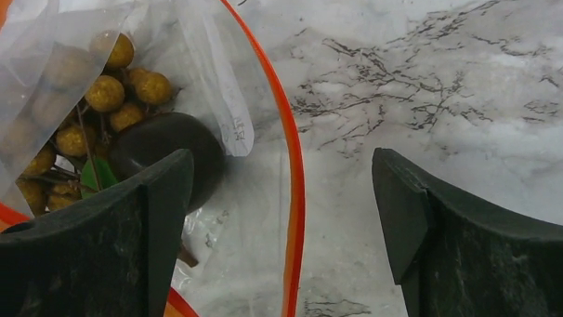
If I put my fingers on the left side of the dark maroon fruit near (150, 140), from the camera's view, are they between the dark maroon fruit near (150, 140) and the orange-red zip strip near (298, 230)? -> No.
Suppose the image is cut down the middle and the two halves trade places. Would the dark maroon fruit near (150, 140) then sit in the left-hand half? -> No.
